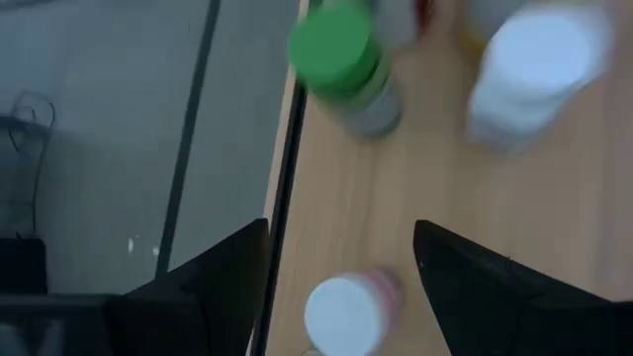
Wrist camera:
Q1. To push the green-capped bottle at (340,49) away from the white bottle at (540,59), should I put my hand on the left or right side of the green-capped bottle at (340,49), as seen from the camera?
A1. right

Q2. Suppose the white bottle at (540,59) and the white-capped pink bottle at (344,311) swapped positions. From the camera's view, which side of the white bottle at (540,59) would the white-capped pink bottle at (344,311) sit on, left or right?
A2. right

